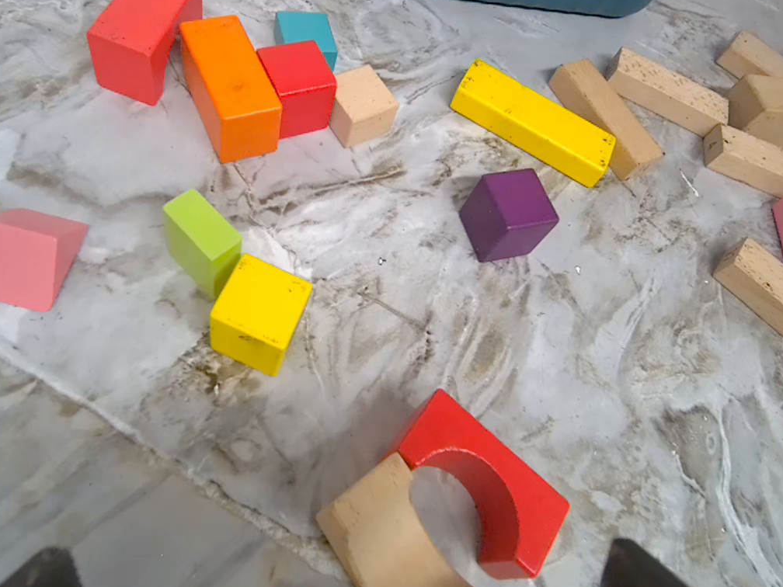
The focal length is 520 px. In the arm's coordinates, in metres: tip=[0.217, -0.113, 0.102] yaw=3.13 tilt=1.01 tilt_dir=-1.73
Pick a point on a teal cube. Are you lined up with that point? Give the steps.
Teal cube: pixel (290, 25)
Going straight down, the gripper lands at: (280, 582)
Offset right in the image ~ -0.010 m
Offset up in the image ~ 0.244 m
Image right, in the arm's axes = (cos(yaw), sin(yaw)) = (cos(3.13), sin(3.13)) = (-1.000, 0.012)
Image up, in the arm's axes = (-sin(yaw), cos(yaw)) = (-0.012, -1.000)
Move = offset right * image right + offset up * image up = -0.010 * (-1.000, 0.012) + 0.244 * (-0.012, -1.000) = (0.007, -0.244) m
Goal = tip + move = (0.217, -0.113) + (0.007, -0.244) = (0.224, -0.357) m
Length of the move = sqrt(0.007**2 + (-0.244)**2) = 0.244 m
Lined up (within 0.02 m)? 0.244 >= 0.02, so no
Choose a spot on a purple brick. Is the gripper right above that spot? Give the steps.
Purple brick: pixel (508, 215)
Going straight down, the gripper lands at: (280, 582)
Offset right in the image ~ 0.089 m
Offset up in the image ~ 0.131 m
Image right, in the arm's axes = (cos(yaw), sin(yaw)) = (cos(3.13), sin(3.13)) = (-1.000, 0.012)
Image up, in the arm's axes = (-sin(yaw), cos(yaw)) = (-0.012, -1.000)
Move = offset right * image right + offset up * image up = 0.089 * (-1.000, 0.012) + 0.131 * (-0.012, -1.000) = (-0.091, -0.130) m
Goal = tip + move = (0.217, -0.113) + (-0.091, -0.130) = (0.126, -0.243) m
Length of the move = sqrt((-0.091)**2 + (-0.130)**2) = 0.159 m
Lined up (within 0.02 m)? 0.159 >= 0.02, so no
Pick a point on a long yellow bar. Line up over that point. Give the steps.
Long yellow bar: pixel (498, 102)
Going straight down, the gripper lands at: (280, 582)
Offset right in the image ~ 0.105 m
Offset up in the image ~ 0.212 m
Image right, in the arm's axes = (cos(yaw), sin(yaw)) = (cos(3.13), sin(3.13)) = (-1.000, 0.012)
Image up, in the arm's axes = (-sin(yaw), cos(yaw)) = (-0.012, -1.000)
Move = offset right * image right + offset up * image up = 0.105 * (-1.000, 0.012) + 0.212 * (-0.012, -1.000) = (-0.108, -0.211) m
Goal = tip + move = (0.217, -0.113) + (-0.108, -0.211) = (0.109, -0.324) m
Length of the move = sqrt((-0.108)**2 + (-0.211)**2) = 0.237 m
Lined up before moving (within 0.02 m)? 0.237 >= 0.02, so no
